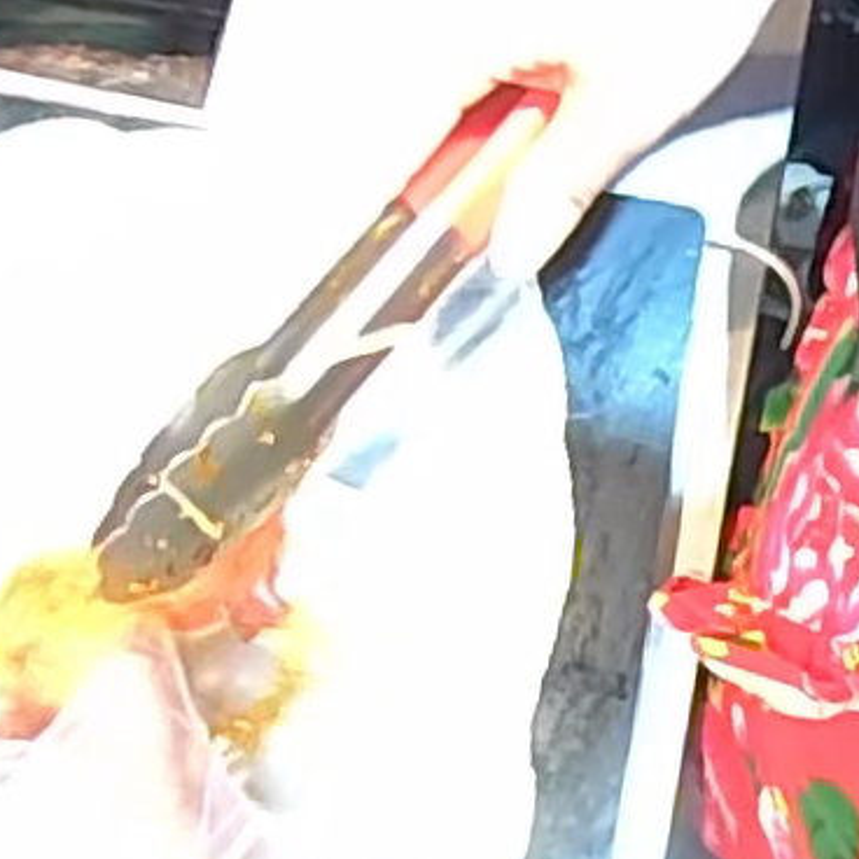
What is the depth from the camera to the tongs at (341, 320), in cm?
38.7
